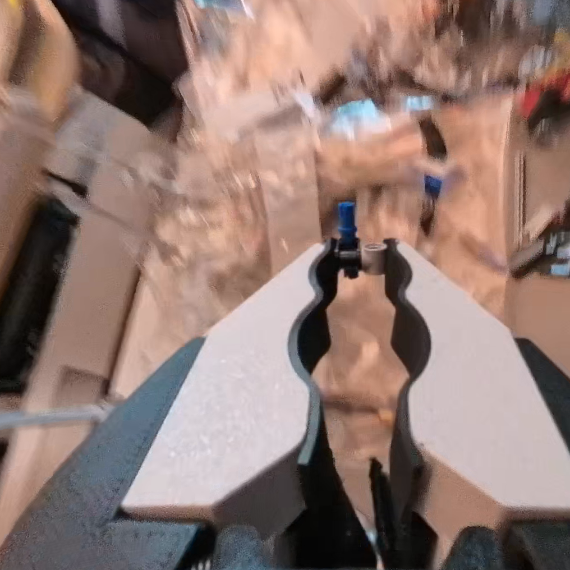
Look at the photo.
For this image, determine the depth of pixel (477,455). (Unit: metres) Maybe 0.065 metres.
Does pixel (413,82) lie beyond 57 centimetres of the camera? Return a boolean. False
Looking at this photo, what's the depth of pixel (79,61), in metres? Roughly 0.477 metres.
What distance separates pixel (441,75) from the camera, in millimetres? Maybe 264 millimetres.
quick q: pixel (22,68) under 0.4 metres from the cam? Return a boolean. True
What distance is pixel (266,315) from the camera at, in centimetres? I'd estimate 10.3 centimetres.
